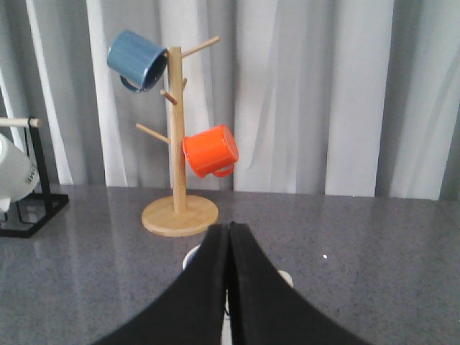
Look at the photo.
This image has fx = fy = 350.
Would a hand coming straight in from the right edge of the frame pass the wooden mug tree's horizontal position before reaching the cup's?
yes
If this shot were printed on clear film and looked at from the front, would the cup appear on the right or left of the orange mug at (211, 150)?
left
To crop this photo so the orange mug at (211, 150) is cut out but the blue mug at (139, 61) stays in, which side should be trimmed: left or right?
right
